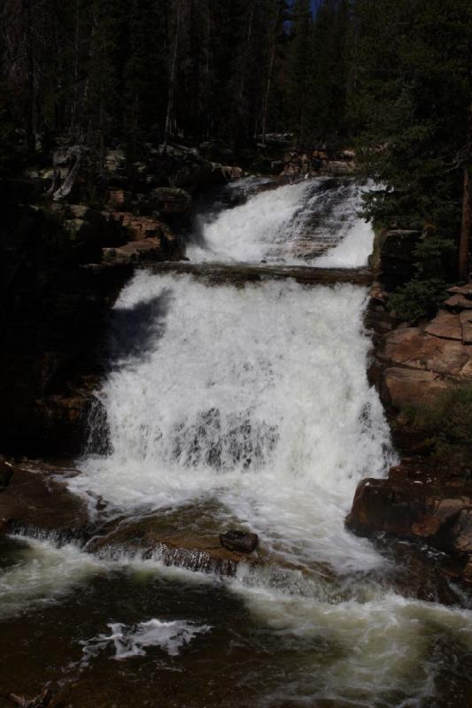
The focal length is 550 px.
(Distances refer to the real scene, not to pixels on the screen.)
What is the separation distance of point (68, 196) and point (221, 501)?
16309 mm

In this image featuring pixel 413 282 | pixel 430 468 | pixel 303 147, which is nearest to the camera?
pixel 430 468

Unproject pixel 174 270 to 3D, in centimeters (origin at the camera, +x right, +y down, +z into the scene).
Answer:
(-217, -297, 1950)

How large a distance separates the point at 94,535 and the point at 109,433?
4414 millimetres

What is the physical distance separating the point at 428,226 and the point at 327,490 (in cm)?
808

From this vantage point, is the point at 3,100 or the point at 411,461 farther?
the point at 3,100

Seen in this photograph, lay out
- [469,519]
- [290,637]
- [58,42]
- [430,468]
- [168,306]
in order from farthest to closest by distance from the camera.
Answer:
[58,42]
[168,306]
[430,468]
[469,519]
[290,637]

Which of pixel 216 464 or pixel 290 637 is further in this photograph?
pixel 216 464

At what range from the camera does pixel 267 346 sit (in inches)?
639

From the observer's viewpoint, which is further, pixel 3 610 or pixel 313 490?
pixel 313 490

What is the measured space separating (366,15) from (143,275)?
35.4 feet

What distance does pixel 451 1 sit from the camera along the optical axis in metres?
13.8

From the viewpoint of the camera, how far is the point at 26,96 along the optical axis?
2409cm

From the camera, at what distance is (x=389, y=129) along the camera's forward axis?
16.1 metres

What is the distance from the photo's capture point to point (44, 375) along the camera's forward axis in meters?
15.2

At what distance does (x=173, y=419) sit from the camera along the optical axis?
14516 mm

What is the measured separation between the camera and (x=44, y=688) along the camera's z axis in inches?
266

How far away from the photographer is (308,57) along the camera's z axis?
47312mm

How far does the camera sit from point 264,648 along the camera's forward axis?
7848mm

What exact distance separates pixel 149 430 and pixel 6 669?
7731 mm

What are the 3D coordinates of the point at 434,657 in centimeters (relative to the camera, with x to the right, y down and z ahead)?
(281, 431, 780)

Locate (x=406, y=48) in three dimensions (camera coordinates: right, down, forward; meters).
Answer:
(4.61, -8.30, 14.93)

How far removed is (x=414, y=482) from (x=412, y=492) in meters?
0.50
